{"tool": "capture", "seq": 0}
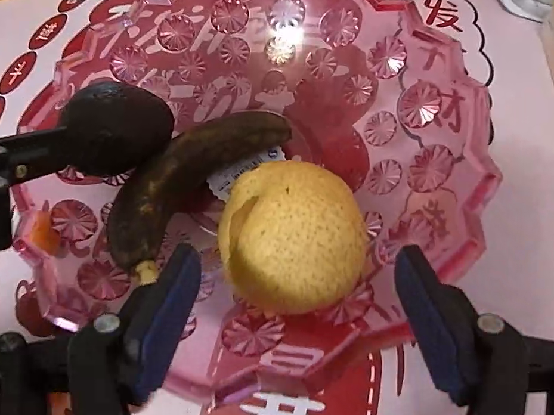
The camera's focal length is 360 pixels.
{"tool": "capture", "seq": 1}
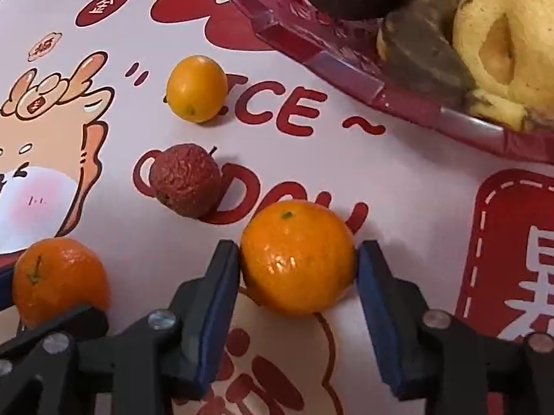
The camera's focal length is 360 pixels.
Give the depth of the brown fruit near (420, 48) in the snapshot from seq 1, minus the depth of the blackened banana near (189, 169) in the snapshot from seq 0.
-2.6 in
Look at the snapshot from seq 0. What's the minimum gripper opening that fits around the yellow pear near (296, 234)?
2.4 in
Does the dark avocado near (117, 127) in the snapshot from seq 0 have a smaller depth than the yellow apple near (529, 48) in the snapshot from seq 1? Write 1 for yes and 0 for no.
0
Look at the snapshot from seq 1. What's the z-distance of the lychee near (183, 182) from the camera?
5.5 in
